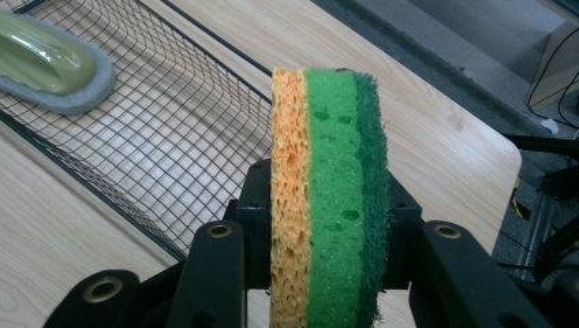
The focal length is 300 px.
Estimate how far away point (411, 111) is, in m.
0.39
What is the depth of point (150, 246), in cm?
27.0
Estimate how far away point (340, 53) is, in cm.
39.5
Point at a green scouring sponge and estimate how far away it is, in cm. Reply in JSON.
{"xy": [331, 202], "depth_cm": 6.5}
